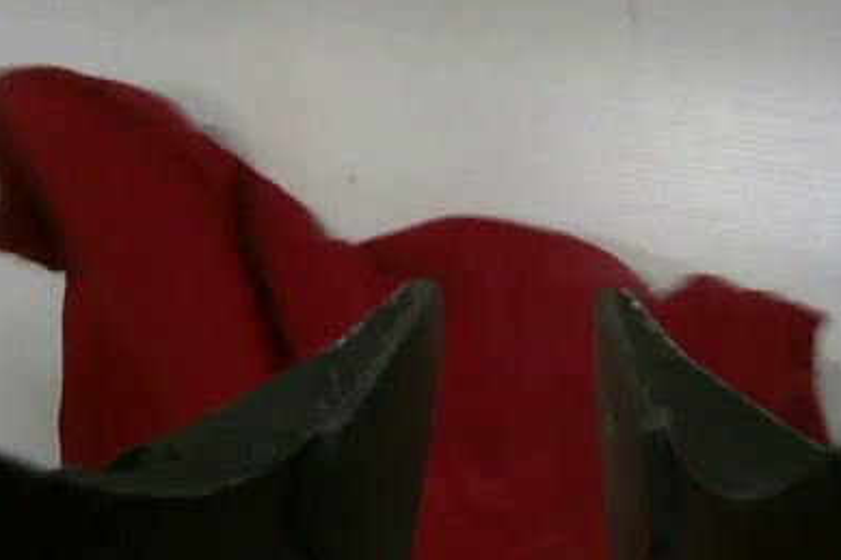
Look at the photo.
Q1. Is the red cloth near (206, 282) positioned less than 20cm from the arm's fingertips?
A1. No

